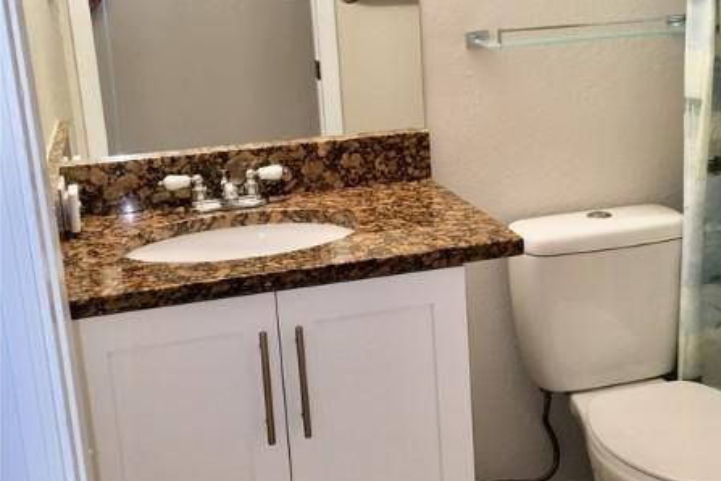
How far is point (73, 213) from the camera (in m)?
1.778
